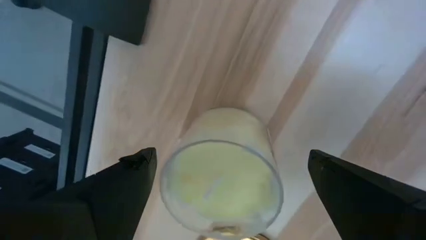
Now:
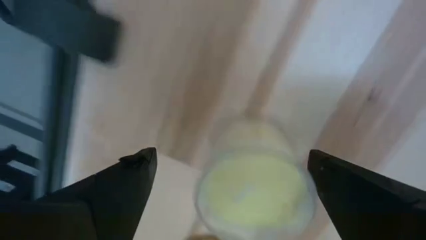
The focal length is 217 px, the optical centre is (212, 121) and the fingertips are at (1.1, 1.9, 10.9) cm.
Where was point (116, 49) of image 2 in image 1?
[145, 29]
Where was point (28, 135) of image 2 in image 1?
[46, 122]
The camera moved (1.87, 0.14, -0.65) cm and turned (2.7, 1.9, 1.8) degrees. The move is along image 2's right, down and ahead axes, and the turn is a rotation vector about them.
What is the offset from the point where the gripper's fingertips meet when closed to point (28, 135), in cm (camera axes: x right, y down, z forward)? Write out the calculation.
Same point in image 1: (46, 122)
Lens distortion: small
Corrected for the turn = (46, 122) rotated by (-2.7, -1.9, -1.8) degrees = (34, 138)
Shift in x = 34 - 28 = 6 px, too small to triangulate
Depth by eye ≈ 15.0 cm
Right of the camera ≈ -12.9 cm
Down from the camera ≈ 1.0 cm
From the fingertips = (right, down, depth) - fingertips = (-12.9, 1.0, 15.0) - (1.1, 1.9, 10.9) = (-14.0, -0.9, 4.1) cm
Would the fingertips close on that exact spot? no
